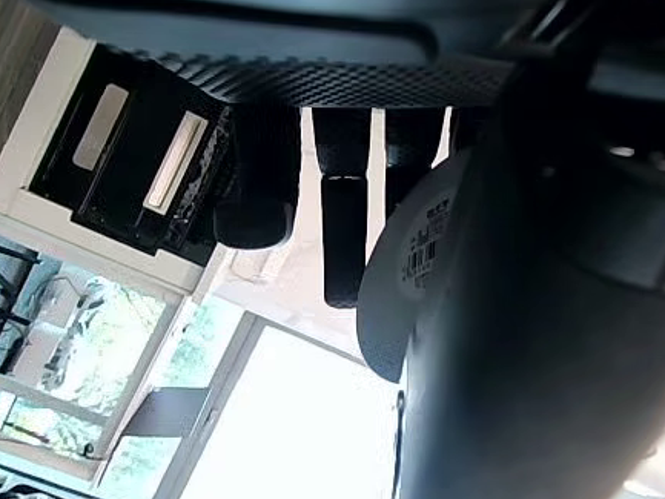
What's the depth of pixel (114, 275) in this frame?
1: 124.1 inches 2: 34.4 inches 3: 18.1 inches 4: 65.4 inches
Answer: 4
whether pixel (438, 201) is farther from the viewer than pixel (473, 472)
1: Yes 2: No
Answer: 1
What's the distance from my viewpoint to pixel (40, 161)?
1: 29.2 inches 2: 13.7 inches 3: 6.5 inches 4: 62.0 inches
Answer: 4
Tell me if pixel (83, 261) is nearer to the camera than 100 inches.
1: No 2: Yes
Answer: 2
